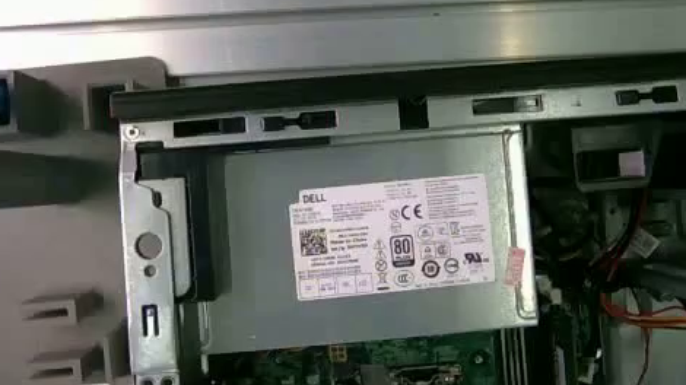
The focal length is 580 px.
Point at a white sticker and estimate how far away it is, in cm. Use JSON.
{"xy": [402, 234], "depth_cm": 22.3}
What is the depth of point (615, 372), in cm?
36.5
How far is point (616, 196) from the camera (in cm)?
36.7
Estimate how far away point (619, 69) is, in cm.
21.7
